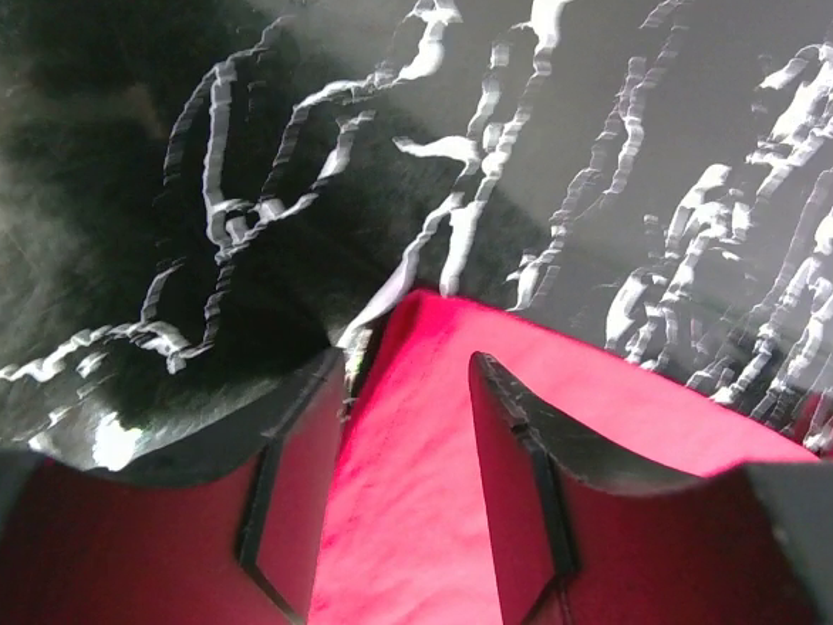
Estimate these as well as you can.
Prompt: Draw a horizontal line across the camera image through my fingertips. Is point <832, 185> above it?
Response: yes

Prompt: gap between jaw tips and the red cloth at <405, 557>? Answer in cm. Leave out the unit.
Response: 9.4

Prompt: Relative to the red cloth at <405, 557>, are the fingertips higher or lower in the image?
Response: higher

